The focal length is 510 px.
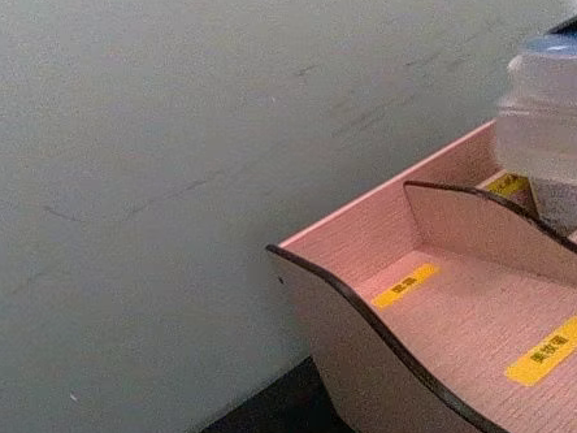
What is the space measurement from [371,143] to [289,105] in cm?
8.3

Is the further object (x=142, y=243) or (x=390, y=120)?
(x=390, y=120)

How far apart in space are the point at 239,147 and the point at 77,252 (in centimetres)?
14.1

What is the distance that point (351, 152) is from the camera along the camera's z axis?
0.430 m

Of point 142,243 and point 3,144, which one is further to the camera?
point 142,243

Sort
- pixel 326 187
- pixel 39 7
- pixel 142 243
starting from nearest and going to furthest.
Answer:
pixel 39 7, pixel 142 243, pixel 326 187

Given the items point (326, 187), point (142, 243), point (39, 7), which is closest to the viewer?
point (39, 7)

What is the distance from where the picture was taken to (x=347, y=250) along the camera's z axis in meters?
0.366

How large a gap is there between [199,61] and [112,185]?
108mm

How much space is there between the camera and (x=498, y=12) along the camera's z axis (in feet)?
1.504

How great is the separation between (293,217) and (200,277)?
0.289 feet

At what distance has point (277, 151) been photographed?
401mm

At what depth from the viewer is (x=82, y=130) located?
337 mm

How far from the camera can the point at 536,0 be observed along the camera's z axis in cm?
47.3

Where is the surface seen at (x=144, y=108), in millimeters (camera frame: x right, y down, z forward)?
(-101, -76, 351)

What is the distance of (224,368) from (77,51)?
27.1 centimetres

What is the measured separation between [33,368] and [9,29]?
23.6 centimetres

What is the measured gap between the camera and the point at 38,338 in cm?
35.9

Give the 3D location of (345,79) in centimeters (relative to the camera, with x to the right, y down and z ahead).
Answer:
(4.5, -11.1, 41.1)

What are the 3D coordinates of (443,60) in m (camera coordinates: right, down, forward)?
(0.135, -0.136, 0.446)

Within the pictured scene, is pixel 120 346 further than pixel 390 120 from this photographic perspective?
No

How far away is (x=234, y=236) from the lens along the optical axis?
40.4 cm

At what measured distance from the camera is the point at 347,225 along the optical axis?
1.184 feet
